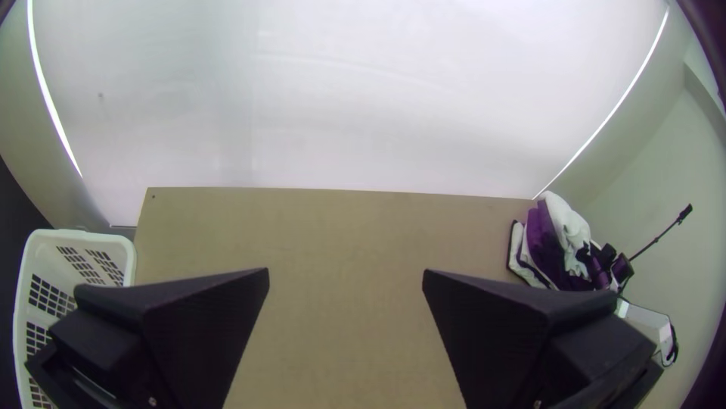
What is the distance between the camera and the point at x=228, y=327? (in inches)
approximately 2.8 inches
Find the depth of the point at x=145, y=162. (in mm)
approximately 559 millimetres
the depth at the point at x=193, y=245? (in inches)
approximately 16.7 inches
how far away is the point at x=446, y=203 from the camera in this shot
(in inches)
approximately 25.8 inches
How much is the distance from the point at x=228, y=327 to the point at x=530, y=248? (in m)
approximately 0.658 metres
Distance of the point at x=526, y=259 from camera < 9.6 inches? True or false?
false
